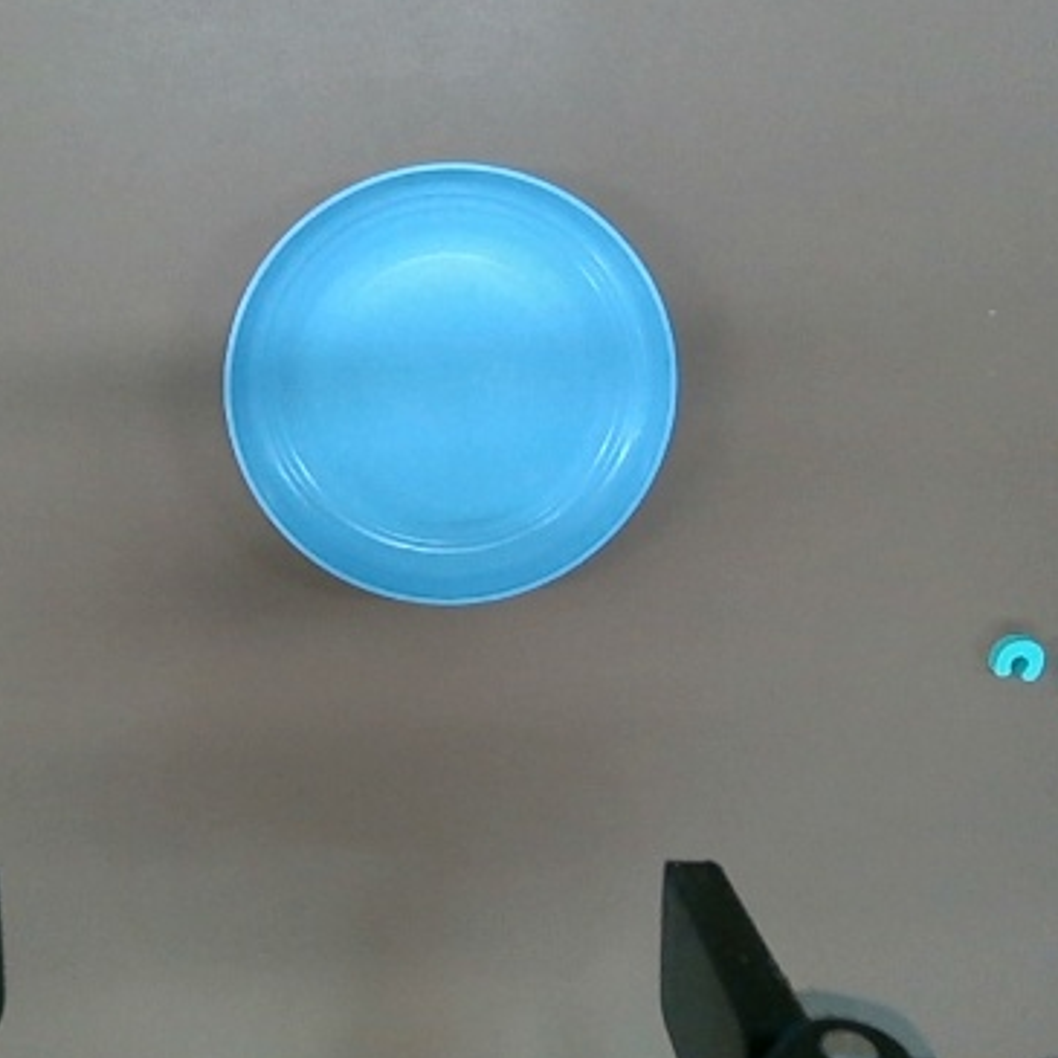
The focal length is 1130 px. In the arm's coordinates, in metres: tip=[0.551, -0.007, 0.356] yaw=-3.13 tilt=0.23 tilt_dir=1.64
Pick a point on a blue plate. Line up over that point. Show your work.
Blue plate: pixel (450, 363)
Spot straight below the gripper: (370, 354)
Offset right in the image ~ 0.036 m
Offset up in the image ~ -0.005 m
Image right, in the arm's axes = (cos(yaw), sin(yaw)) = (cos(-3.13), sin(-3.13)) = (-1.000, -0.012)
Image up, in the arm's axes = (-sin(yaw), cos(yaw)) = (0.012, -1.000)
Move = offset right * image right + offset up * image up = 0.036 * (-1.000, -0.012) + (-0.005) * (0.012, -1.000) = (-0.036, 0.005) m
New position = tip + move = (0.551, -0.007) + (-0.036, 0.005) = (0.515, -0.002) m
Length of the move = sqrt((-0.036)**2 + 0.005**2) = 0.036 m
Lined up before the move (within 0.02 m)? 0.036 >= 0.02, so no
